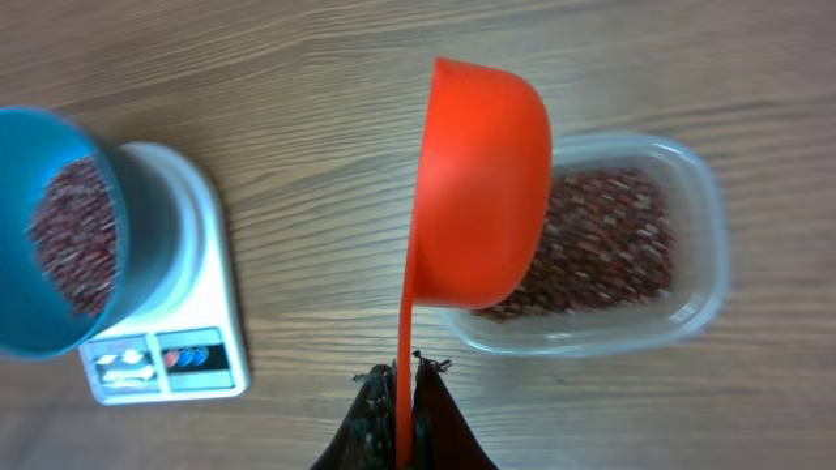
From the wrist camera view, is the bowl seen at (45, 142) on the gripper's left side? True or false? True.
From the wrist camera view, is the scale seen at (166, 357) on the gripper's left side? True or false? True.
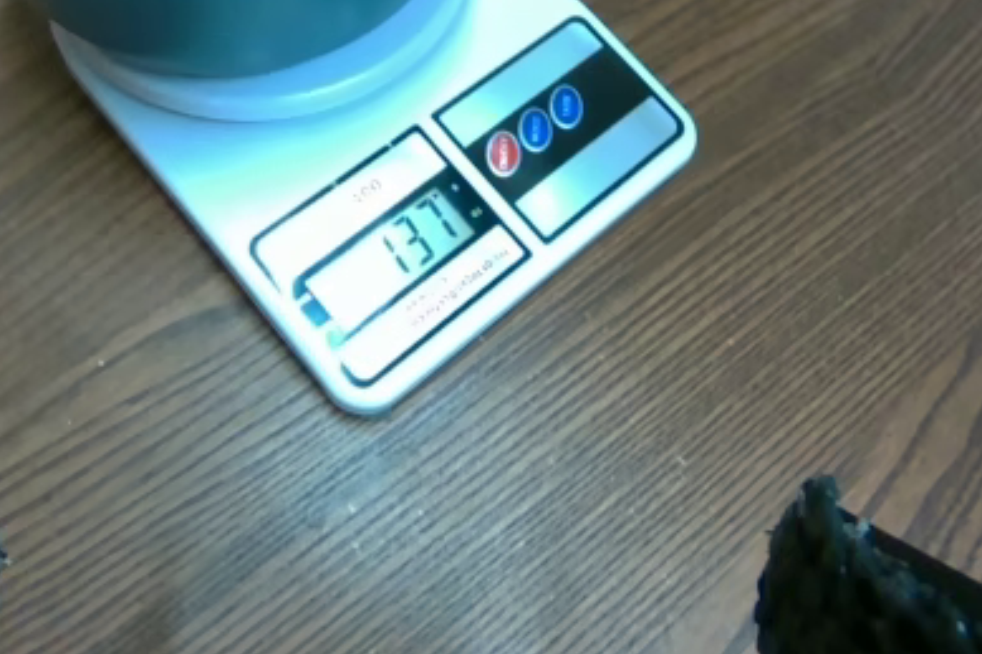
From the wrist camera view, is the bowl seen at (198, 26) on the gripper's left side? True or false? True.
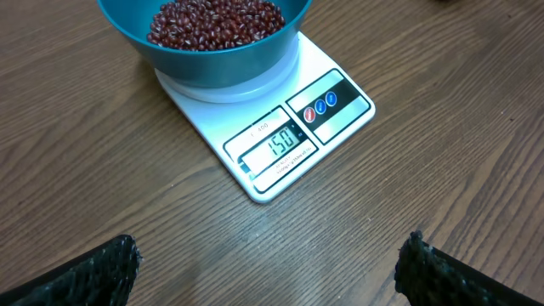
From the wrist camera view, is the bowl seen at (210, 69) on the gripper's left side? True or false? True.
